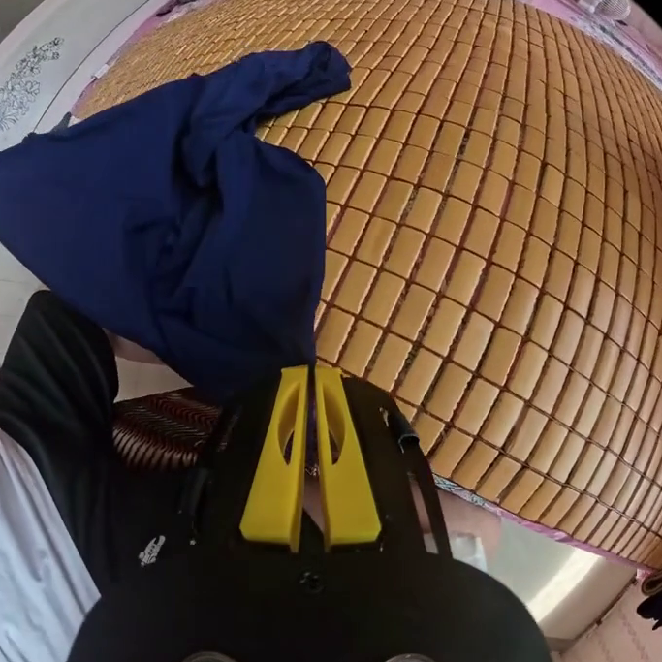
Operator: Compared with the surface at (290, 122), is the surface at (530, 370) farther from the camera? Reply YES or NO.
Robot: NO
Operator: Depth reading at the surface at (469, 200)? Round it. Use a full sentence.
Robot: In camera coordinates, the surface at (469, 200) has a depth of 18 centimeters.
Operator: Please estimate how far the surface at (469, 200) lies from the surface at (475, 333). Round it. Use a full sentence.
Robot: Taking depth into account, the surface at (469, 200) and the surface at (475, 333) are 10 centimeters apart.
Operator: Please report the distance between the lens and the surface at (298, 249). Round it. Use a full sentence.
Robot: From the look of it, the surface at (298, 249) is 21 centimeters from the camera.
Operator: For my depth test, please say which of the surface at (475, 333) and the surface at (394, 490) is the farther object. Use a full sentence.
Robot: Looking at the surface at (475, 333) and the surface at (394, 490), the one further back is the surface at (475, 333).
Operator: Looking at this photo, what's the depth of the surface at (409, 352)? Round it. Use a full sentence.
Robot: The depth at the surface at (409, 352) is 19 centimeters.
